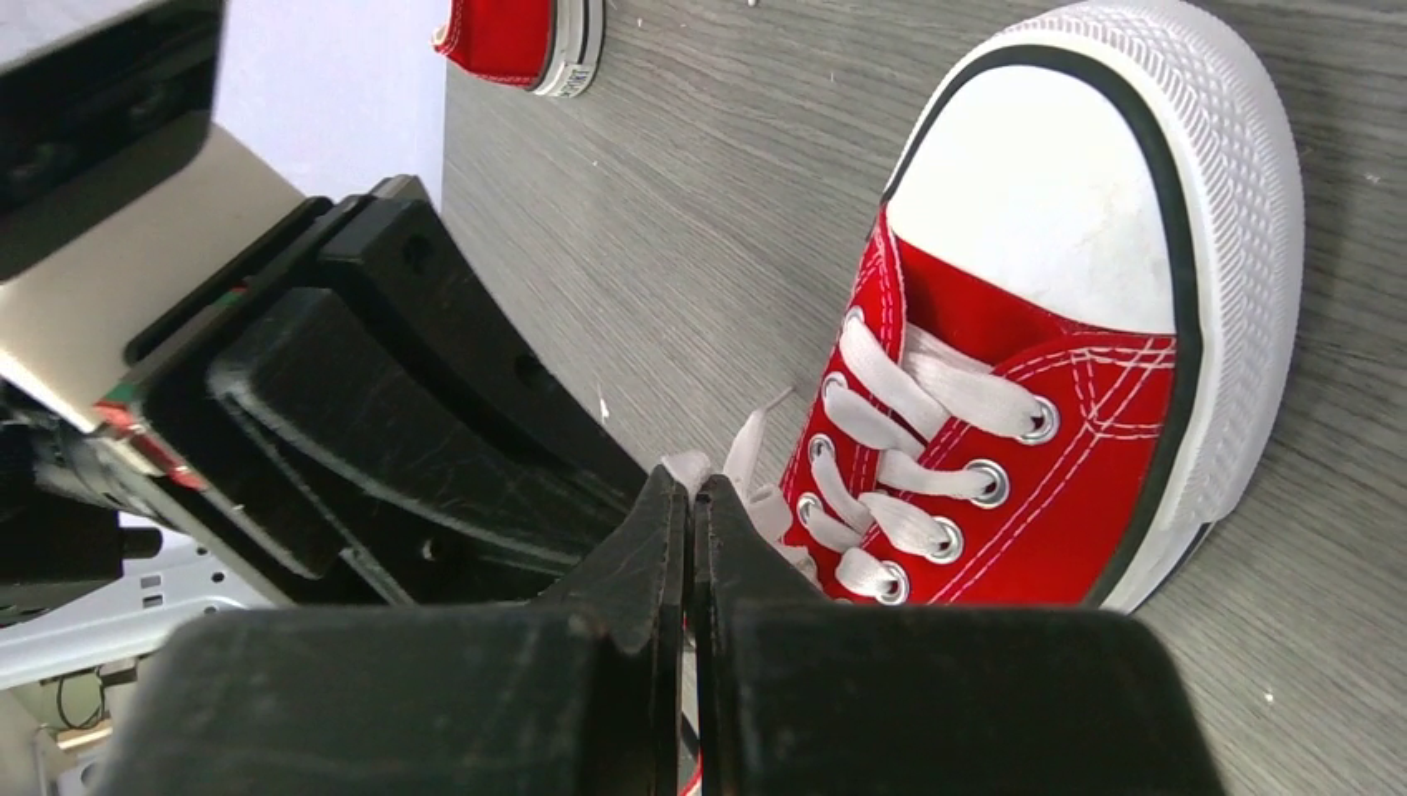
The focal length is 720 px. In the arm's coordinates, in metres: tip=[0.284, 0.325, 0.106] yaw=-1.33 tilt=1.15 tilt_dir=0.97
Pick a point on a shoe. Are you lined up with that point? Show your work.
Shoe: at (525, 42)
Spot straight below the gripper: (836, 458)
Offset right in the image ~ -0.207 m
Offset up in the image ~ 0.153 m
Image right, in the arm's axes = (cos(yaw), sin(yaw)) = (cos(-1.33), sin(-1.33)) = (0.238, -0.971)
Image up, in the arm's axes = (-sin(yaw), cos(yaw)) = (0.971, 0.238)
Move = offset right * image right + offset up * image up = -0.207 * (0.238, -0.971) + 0.153 * (0.971, 0.238) = (0.099, 0.237) m
Target = tip + move = (0.284, 0.325) + (0.099, 0.237) = (0.383, 0.562) m
Distance to move = sqrt(0.099**2 + 0.237**2) = 0.257 m
Lined up (within 0.02 m)? 0.257 >= 0.02, so no
